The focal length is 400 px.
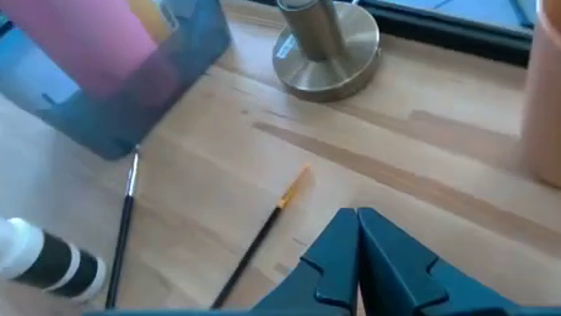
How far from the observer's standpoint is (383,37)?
35.6 cm

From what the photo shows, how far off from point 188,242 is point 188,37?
0.598 ft

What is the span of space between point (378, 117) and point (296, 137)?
0.224 feet

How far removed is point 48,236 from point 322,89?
8.51 inches

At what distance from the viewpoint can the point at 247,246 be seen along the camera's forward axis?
0.940ft

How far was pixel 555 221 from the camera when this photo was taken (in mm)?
229

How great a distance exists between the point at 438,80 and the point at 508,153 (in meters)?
0.084

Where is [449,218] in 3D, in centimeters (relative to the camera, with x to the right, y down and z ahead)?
(11.2, 4.0, 25.1)

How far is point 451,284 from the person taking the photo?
0.062m

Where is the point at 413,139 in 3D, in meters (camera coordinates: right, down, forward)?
(0.100, -0.014, 0.292)

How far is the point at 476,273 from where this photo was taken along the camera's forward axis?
229mm

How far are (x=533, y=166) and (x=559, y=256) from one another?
0.060 meters

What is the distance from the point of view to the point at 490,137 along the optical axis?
273 millimetres

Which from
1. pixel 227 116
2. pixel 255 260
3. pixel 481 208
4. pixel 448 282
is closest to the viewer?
pixel 448 282

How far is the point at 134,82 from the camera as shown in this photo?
0.342 meters

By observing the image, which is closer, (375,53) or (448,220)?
(448,220)

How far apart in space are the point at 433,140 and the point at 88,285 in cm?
26.8

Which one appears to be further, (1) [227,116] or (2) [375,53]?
(1) [227,116]

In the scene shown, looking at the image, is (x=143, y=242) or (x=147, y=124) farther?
(x=147, y=124)

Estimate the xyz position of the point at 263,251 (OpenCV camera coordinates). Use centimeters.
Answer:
(-1.1, 6.5, 28.1)

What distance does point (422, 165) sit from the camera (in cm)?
27.8

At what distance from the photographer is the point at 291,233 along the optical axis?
282 millimetres

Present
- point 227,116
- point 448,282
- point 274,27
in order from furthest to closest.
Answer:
point 274,27, point 227,116, point 448,282
